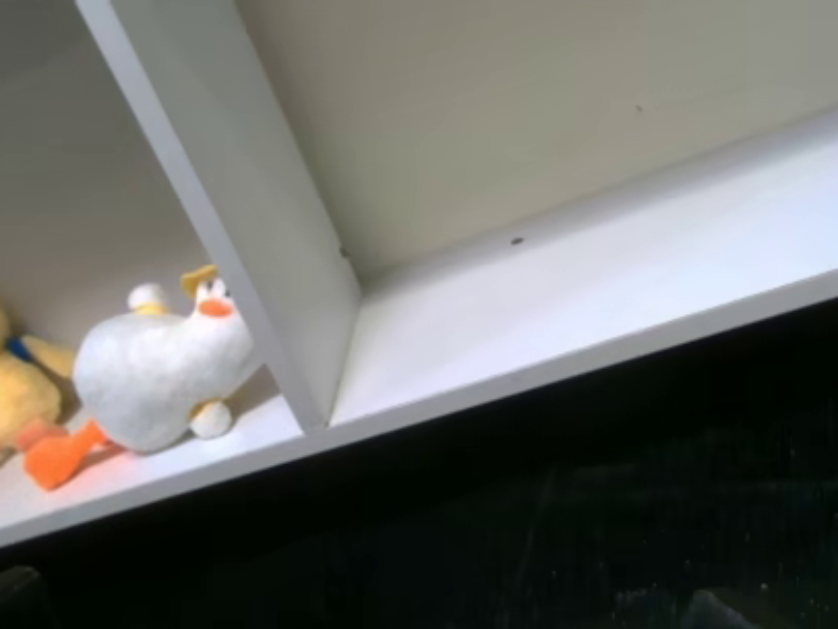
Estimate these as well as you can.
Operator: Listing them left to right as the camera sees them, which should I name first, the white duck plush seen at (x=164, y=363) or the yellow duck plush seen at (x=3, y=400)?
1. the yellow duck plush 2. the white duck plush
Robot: 1
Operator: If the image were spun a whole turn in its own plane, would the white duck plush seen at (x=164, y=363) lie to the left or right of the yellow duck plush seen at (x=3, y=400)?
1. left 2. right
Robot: 2
